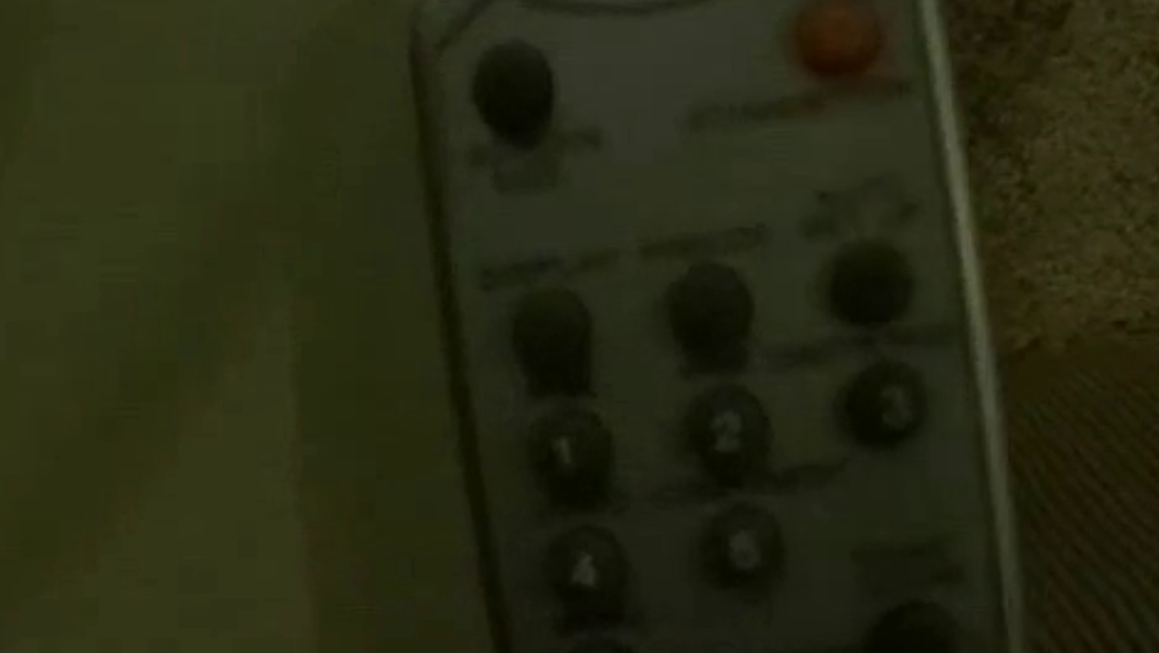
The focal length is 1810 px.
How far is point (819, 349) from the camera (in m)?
0.15
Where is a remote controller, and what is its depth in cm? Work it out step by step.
Location: (693, 154)
Opposite edges: (488, 594), (1006, 520)
Size in the image = √((1006 − 488)² + (594 − 520)²) = 523 px
Physical size ≈ 4.4 cm
Distance from the camera = focal length × physical size / size in the image = 1810 × 4.4 / 523 = 15.2 cm
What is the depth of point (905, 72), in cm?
14.7
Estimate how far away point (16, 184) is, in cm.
16.5
